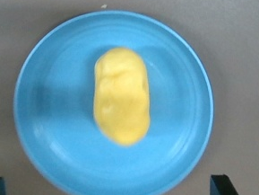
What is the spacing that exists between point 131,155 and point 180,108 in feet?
0.241

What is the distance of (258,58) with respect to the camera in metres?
0.348

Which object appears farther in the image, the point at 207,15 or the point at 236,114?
the point at 236,114

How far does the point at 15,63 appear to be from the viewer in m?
0.362

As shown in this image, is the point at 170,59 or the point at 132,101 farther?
the point at 170,59

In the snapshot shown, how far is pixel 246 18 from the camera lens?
13.29 inches

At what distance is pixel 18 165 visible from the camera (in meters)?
0.391

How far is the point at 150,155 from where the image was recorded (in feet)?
1.223

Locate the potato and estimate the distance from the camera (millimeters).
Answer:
(122, 95), 318 millimeters

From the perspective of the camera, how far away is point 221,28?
13.46 inches

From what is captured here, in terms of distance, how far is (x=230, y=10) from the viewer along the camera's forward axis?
336 millimetres

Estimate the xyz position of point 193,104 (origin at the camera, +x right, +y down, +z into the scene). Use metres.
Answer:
(0.064, 0.007, 0.352)

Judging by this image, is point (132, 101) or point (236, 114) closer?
point (132, 101)

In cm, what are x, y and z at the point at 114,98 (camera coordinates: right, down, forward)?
(-1.4, 0.0, 31.8)

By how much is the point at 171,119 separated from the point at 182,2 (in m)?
0.120

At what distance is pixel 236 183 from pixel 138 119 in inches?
5.51

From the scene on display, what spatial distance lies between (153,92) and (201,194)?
124mm

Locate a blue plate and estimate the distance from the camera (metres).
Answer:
(49, 136), 0.373 metres

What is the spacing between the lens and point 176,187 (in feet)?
1.271
